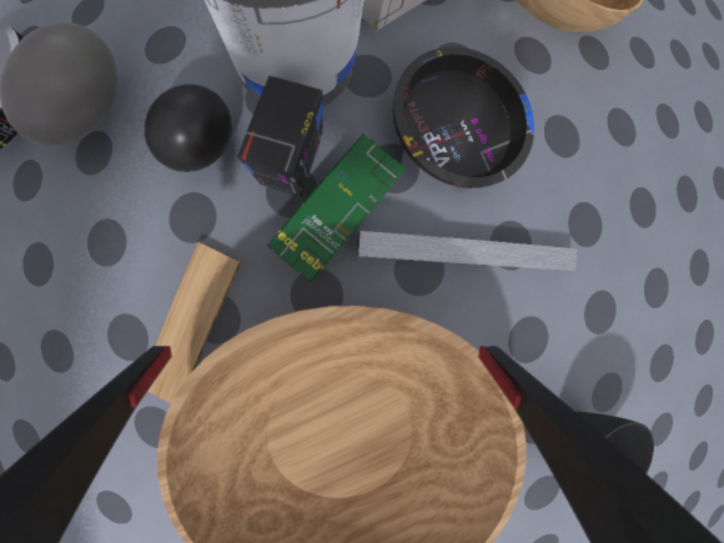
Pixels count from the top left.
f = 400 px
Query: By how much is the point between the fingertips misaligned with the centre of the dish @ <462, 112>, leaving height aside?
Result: 124 millimeters
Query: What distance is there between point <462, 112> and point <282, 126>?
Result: 107 millimeters
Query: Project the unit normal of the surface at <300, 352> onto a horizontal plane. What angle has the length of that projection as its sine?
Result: 52°
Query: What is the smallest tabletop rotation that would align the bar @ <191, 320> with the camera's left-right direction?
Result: 65°
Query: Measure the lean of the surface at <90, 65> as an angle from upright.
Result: 25°
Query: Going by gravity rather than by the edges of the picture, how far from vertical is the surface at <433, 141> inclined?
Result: 90°
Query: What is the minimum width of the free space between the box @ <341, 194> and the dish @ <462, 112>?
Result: 7 millimeters
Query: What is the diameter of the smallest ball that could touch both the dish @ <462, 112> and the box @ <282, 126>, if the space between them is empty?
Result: 34 millimeters
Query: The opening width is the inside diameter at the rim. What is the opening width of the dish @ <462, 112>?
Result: 66 millimeters
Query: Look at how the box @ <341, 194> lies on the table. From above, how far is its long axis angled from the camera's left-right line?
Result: 50°
